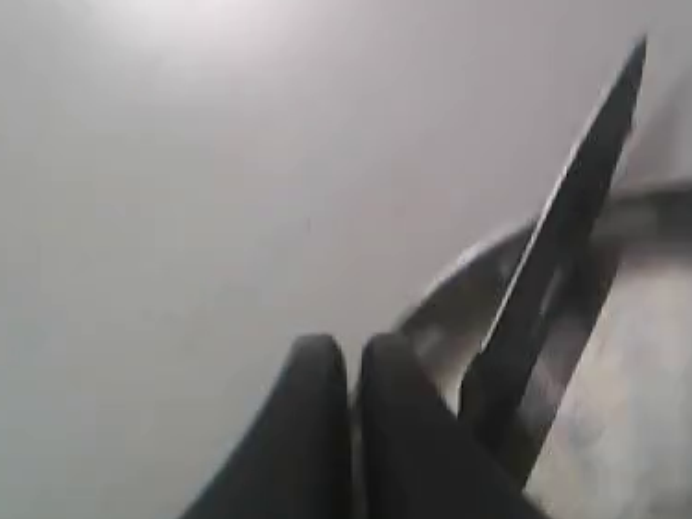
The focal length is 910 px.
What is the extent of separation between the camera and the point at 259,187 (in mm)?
431

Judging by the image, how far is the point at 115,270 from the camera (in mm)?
470

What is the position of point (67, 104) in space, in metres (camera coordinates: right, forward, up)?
(-0.170, 0.546, 0.094)

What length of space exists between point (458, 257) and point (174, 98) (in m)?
0.212

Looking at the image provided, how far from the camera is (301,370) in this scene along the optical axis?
0.110 m

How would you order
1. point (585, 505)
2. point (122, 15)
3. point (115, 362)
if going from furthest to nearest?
point (122, 15) > point (115, 362) > point (585, 505)

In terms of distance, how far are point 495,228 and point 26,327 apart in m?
0.279

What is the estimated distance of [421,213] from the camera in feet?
1.217

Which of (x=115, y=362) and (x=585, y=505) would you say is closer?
(x=585, y=505)

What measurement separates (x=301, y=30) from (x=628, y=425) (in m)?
0.248

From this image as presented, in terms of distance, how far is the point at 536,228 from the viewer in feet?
1.068

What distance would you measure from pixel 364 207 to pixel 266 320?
0.216 feet

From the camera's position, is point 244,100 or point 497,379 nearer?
point 497,379

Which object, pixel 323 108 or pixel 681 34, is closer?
pixel 681 34

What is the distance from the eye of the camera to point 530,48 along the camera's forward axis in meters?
0.363

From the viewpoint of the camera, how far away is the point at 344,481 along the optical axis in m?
0.107

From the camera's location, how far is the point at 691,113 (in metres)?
0.316

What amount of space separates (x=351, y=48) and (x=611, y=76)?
0.131 m

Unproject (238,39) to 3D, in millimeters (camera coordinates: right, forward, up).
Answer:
(-56, 470, 116)

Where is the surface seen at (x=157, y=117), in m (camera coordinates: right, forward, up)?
(-0.103, 0.491, 0.078)

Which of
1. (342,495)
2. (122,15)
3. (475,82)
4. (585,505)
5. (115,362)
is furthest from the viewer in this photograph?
(122,15)

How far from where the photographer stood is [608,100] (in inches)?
13.01

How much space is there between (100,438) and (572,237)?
0.244m
